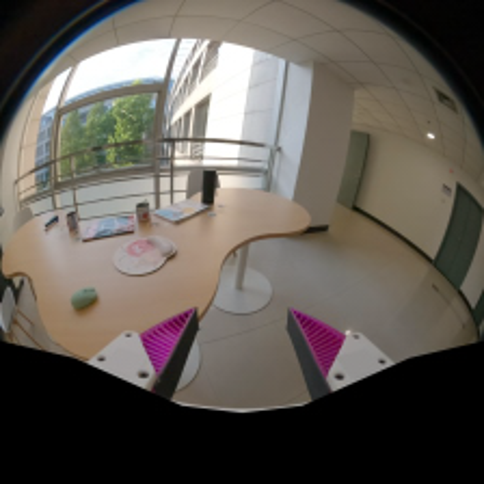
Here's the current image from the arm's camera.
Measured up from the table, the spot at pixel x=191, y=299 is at 0.0 centimetres.
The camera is 40.4 centimetres above the table.
